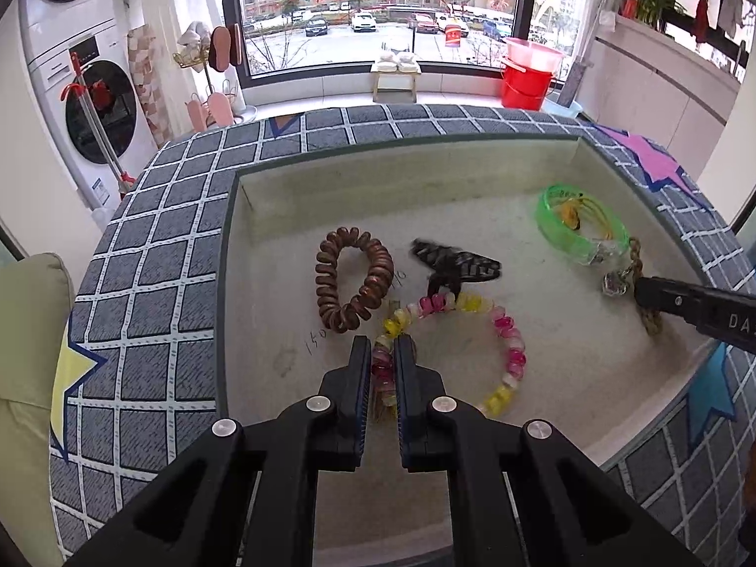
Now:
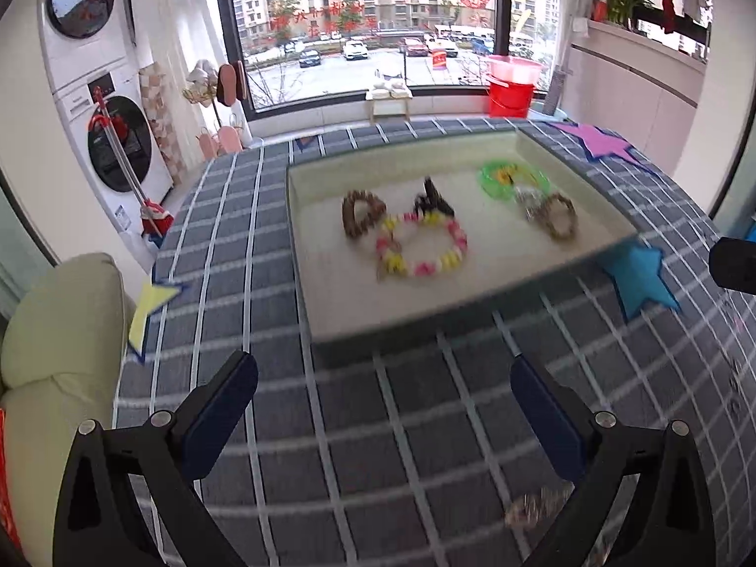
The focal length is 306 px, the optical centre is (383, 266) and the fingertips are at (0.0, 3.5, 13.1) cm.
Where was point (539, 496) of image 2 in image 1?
out of view
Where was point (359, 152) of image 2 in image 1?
[357, 151]
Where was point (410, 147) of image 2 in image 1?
[432, 150]
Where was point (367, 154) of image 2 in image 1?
[368, 155]
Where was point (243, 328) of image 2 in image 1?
[167, 459]
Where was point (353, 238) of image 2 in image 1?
[331, 330]
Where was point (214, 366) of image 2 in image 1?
[140, 503]
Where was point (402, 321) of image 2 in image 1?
[424, 549]
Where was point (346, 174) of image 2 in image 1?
[335, 186]
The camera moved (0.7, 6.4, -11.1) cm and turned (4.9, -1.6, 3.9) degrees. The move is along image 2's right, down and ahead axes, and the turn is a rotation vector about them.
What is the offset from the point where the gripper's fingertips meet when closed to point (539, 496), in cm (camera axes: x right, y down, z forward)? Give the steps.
Match in image 1: out of view, so can't triangulate
Estimated depth: about 11.4 cm
Right of the camera: about 8.4 cm
Down from the camera: about 12.4 cm
From the fingertips = (right, down, depth) - fingertips = (8.4, 12.4, 11.4) - (0.0, 3.5, 13.1) = (8.4, 8.9, -1.7) cm
Would the fingertips close on that exact spot? no
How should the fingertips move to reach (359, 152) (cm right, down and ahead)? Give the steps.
Match in image 1: (357, 151)
Lens distortion: too large to triangulate
Estimated depth: about 30.5 cm
Right of the camera: about -2.6 cm
Down from the camera: about -11.9 cm
From the fingertips = (right, down, depth) - fingertips = (-2.6, -11.9, 30.5) - (0.0, 3.5, 13.1) = (-2.6, -15.4, 17.4) cm
Would the fingertips close on that exact spot? no
